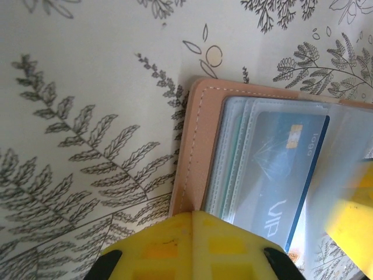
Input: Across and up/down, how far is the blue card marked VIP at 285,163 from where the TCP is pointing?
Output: Correction is 0.048 metres right and 0.011 metres up.
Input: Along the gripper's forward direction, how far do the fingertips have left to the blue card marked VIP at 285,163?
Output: 0.029 metres from the fingertips.
